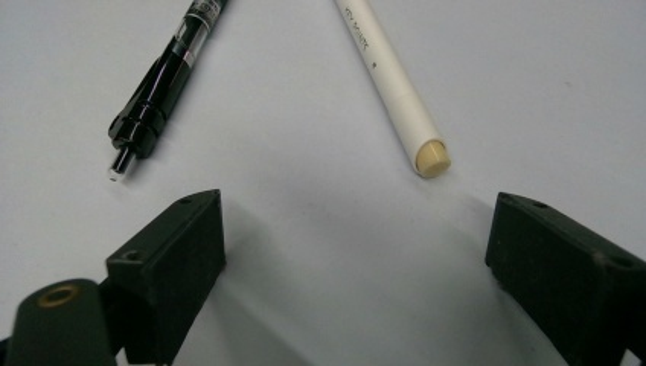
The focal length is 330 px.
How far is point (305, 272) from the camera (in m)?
0.100
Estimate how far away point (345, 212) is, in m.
0.110
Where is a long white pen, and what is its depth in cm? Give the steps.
Pixel: (424, 147)
Endpoints: (378, 92), (408, 77)
Apparent size = √((408 − 378)² + (92 − 77)²) = 34 px
True size ≈ 1.2 cm
Depth = focal length × true size ÷ apparent size = 330 × 1.2 ÷ 34 = 11.6 cm
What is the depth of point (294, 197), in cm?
11.3
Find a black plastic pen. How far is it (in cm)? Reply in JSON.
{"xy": [137, 125], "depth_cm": 11.5}
